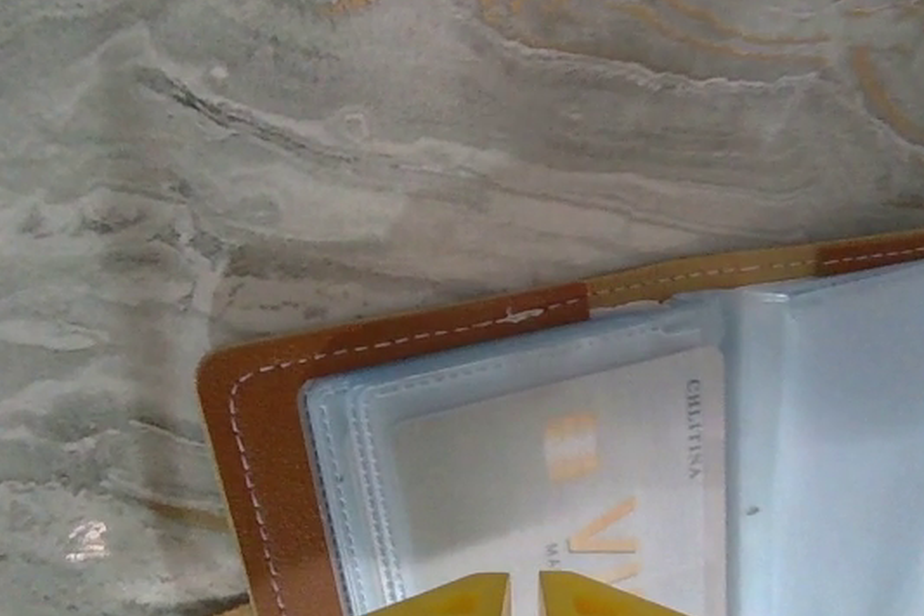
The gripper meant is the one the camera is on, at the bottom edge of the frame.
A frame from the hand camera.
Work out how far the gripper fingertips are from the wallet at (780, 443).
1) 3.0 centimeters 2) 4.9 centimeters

2

